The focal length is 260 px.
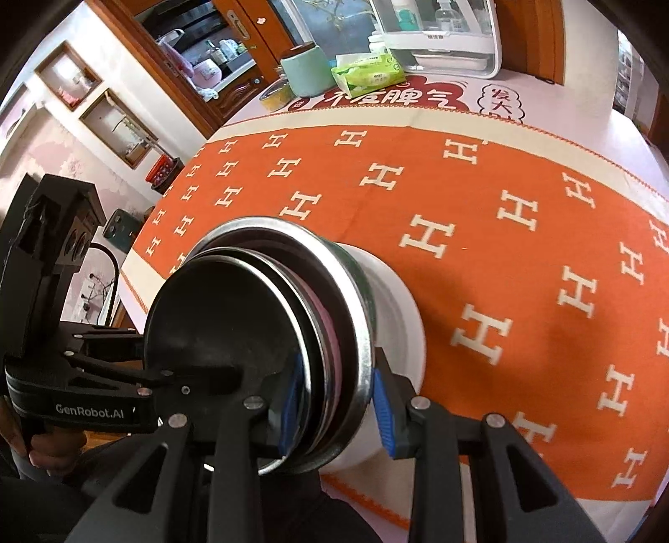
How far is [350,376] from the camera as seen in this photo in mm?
113

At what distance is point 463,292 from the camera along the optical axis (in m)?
0.211

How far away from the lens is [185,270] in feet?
0.429

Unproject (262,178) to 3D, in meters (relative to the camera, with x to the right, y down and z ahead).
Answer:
(-0.122, -0.183, 0.389)

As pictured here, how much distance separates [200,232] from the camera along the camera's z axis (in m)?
0.395

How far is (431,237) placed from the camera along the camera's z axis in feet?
0.798

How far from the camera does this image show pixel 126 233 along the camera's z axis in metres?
1.152

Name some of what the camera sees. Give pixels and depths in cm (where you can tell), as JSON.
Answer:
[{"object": "tissue pack", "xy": [368, 71], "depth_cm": 37.1}, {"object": "green canister", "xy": [303, 71], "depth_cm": 41.9}, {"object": "white appliance", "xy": [443, 38]}]

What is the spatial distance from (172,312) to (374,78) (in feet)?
1.720

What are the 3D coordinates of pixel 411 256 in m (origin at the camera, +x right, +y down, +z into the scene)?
(0.075, -0.031, 0.243)

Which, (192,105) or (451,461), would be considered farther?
(192,105)

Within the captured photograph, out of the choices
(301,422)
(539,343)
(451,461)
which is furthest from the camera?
(539,343)

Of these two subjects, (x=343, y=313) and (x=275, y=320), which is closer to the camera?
(x=343, y=313)

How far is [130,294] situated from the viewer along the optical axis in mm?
428

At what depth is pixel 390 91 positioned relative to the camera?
0.393 meters

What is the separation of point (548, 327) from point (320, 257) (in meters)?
0.207

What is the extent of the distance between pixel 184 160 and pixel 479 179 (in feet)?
6.082

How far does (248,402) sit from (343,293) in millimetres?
64
